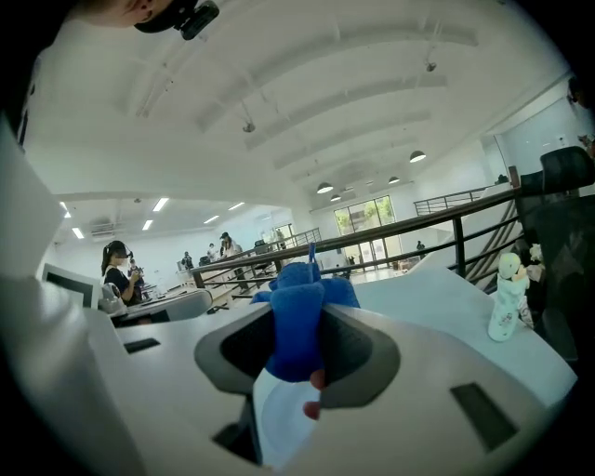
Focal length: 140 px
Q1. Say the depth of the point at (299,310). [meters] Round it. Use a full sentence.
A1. Seen from the camera, the point at (299,310) lies at a depth of 0.1 meters.

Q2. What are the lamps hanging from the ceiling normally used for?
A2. They are used to light up the room.

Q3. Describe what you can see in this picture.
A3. A soft-looking blue item is between the dark jaws of your gripper above a pale desk, in a large white room with railings, ceiling lights and a few people in the background.

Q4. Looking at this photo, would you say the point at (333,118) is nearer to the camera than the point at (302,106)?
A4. No.

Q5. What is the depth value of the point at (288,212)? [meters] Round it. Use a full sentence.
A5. The point at (288,212) appears at a camera distance of 6.0 meters.

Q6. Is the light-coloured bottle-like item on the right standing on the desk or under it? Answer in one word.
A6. On

